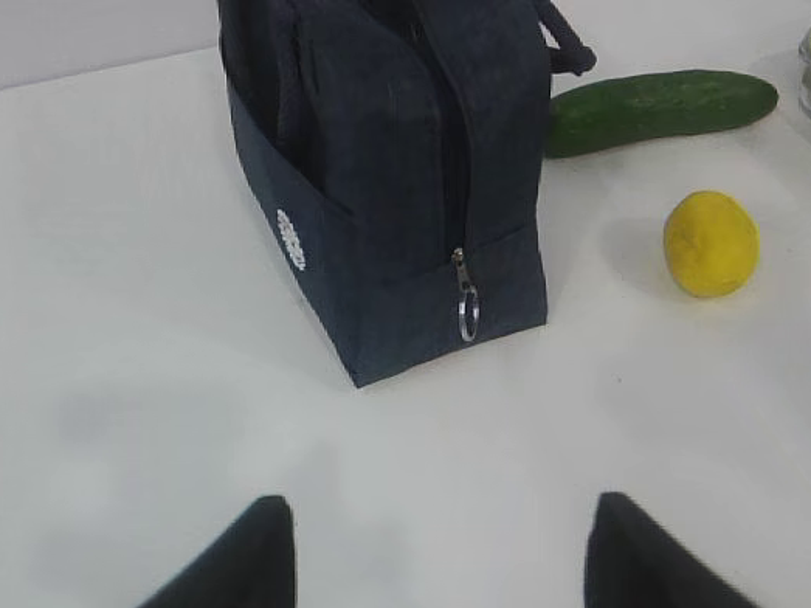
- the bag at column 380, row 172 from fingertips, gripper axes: Left: 2.1 centimeters, up: 2.8 centimeters and forward: 20.9 centimeters.
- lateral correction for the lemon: Right: 15.5 centimeters.
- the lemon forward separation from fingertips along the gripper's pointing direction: 31.8 centimeters.
